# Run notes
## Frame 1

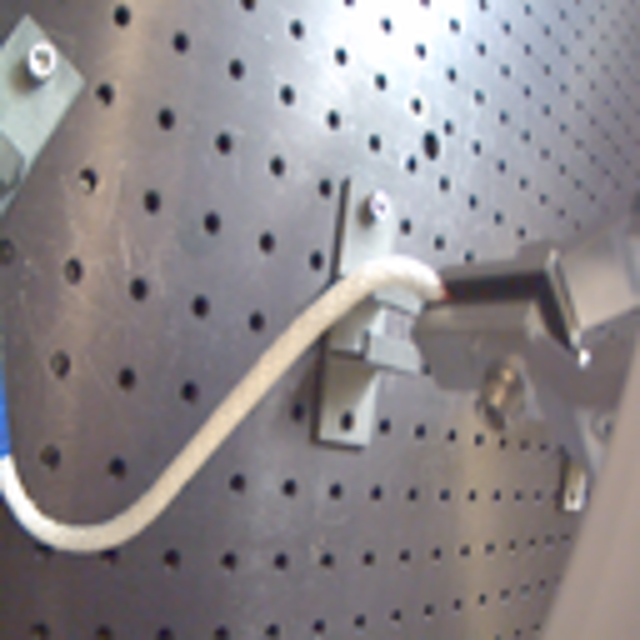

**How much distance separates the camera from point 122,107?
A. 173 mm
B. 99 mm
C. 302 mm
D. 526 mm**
A.

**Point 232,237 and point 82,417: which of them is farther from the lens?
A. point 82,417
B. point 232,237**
B.

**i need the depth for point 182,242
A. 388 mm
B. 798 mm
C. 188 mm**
C.

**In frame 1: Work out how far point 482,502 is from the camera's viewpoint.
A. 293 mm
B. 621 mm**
A.

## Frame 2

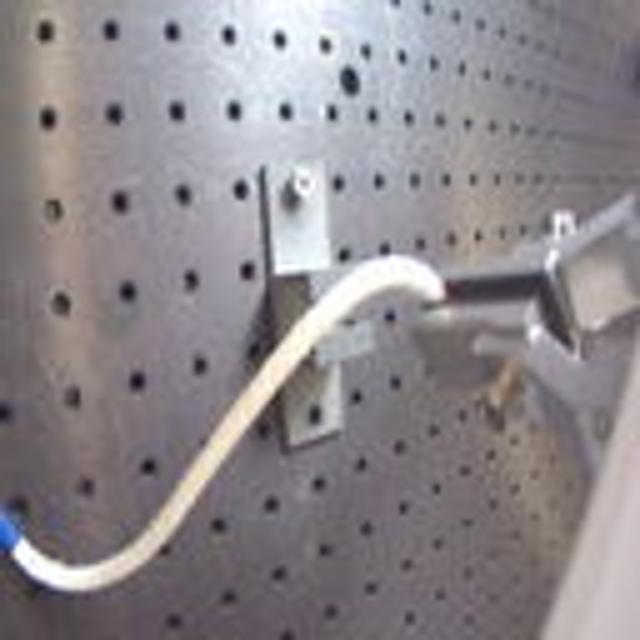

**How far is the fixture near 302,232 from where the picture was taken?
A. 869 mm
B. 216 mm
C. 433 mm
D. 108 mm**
B.

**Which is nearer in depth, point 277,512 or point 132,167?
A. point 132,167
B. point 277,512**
A.

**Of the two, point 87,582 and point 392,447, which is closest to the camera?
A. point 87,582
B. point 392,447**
A.

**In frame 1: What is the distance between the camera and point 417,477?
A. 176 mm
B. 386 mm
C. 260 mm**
C.

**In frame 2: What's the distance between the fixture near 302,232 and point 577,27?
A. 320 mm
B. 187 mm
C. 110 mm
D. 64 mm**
A.

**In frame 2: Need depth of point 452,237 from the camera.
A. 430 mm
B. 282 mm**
B.

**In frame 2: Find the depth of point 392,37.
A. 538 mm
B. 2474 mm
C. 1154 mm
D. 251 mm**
D.

